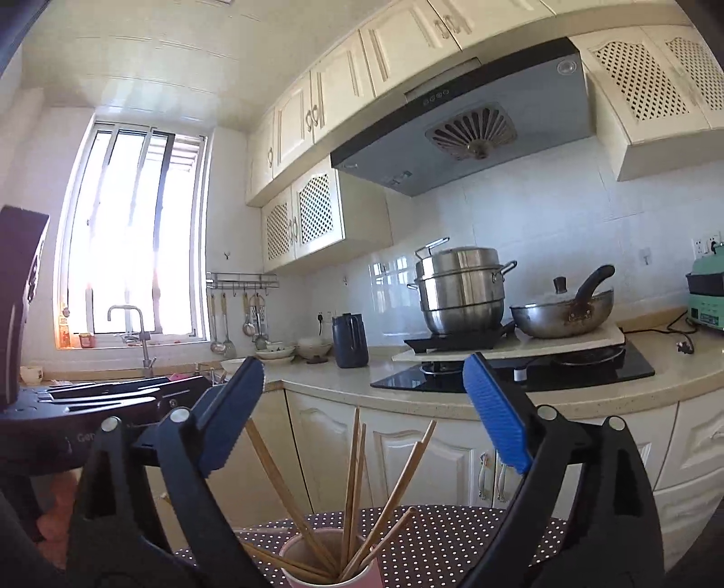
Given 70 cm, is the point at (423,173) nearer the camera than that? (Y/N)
N

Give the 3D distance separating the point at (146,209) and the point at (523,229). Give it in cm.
Measured point to point, the point at (146,209) and the point at (523,229) are 194.9 cm apart.

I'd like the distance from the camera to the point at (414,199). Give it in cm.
The z-distance from the camera to the point at (414,199) is 130.5 cm.

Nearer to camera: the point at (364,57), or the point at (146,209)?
Of the two, the point at (364,57) and the point at (146,209), the one nearest the camera is the point at (364,57).

